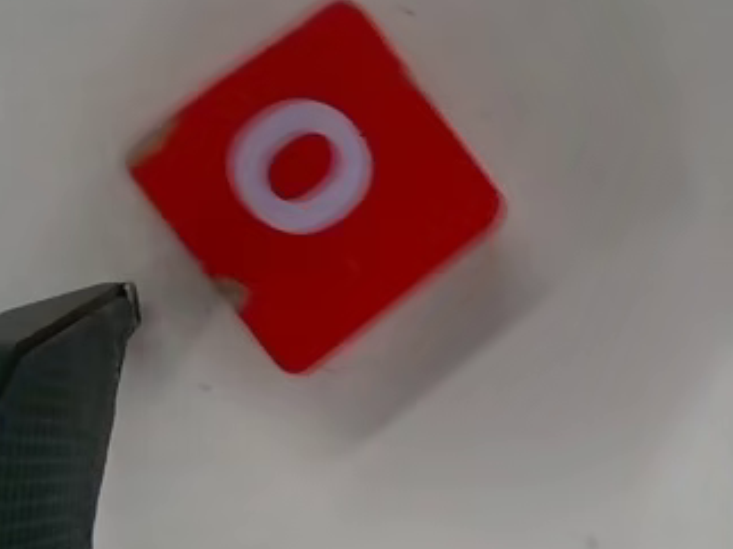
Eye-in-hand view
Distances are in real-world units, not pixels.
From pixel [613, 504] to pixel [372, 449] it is 3.1cm.
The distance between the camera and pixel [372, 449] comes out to 11.2cm.
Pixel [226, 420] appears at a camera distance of 11.0cm.
